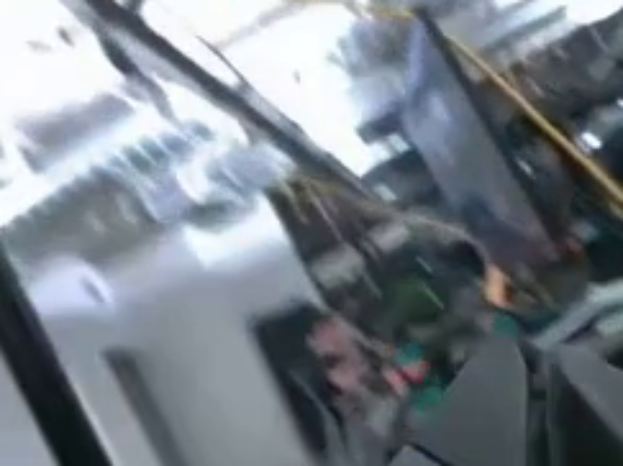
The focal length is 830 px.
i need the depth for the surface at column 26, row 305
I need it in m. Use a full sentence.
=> The camera is separated from the surface at column 26, row 305 by 0.8 m.
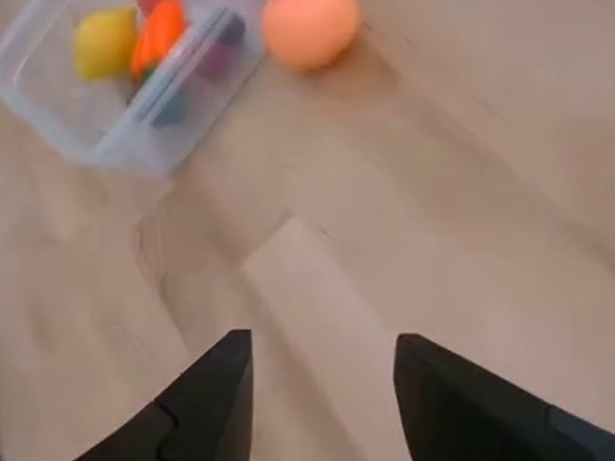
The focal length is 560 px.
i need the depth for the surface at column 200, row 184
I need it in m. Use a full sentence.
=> The camera is separated from the surface at column 200, row 184 by 0.3 m.
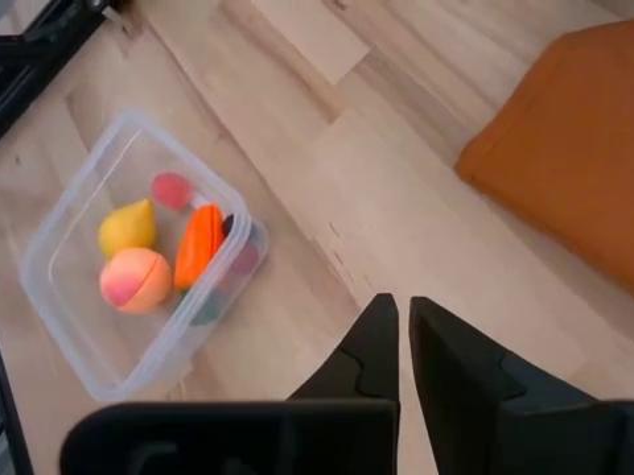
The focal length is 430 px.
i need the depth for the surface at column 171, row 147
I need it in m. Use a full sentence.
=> The camera is separated from the surface at column 171, row 147 by 0.3 m.
